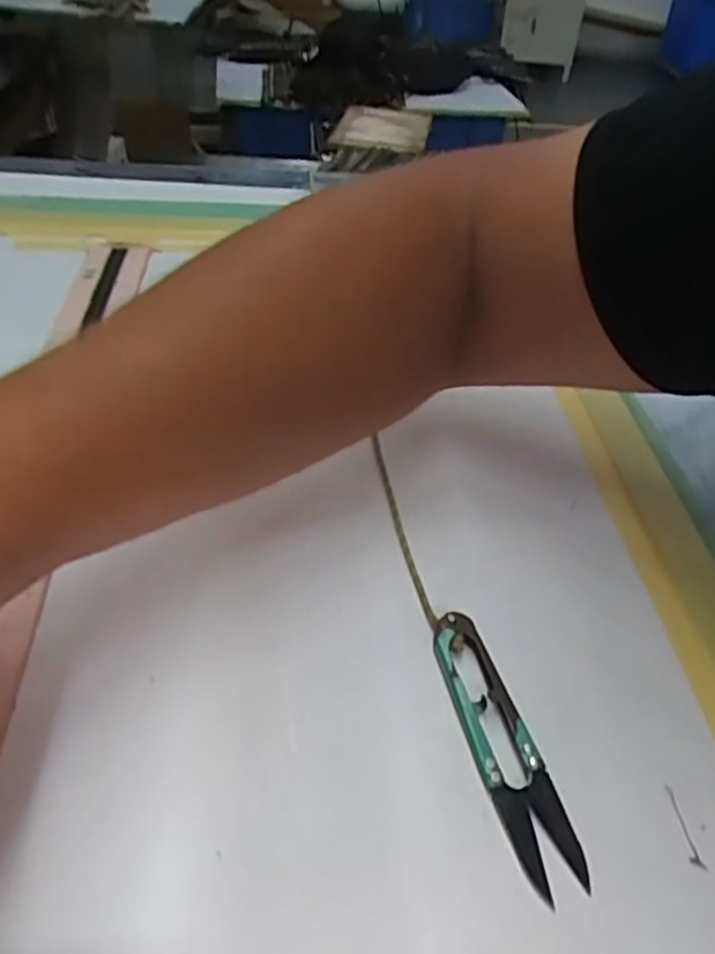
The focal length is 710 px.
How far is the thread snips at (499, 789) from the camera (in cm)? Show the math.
Edges: (457, 611), (587, 892)
True size ≈ 11.4 cm
Apparent size = sqrt((587 - 457)^2 + (892 - 611)^2) = 310 px
Distance from the camera = focal length * true size / apparent size = 710 * 11.4 / 310 = 26.1 cm
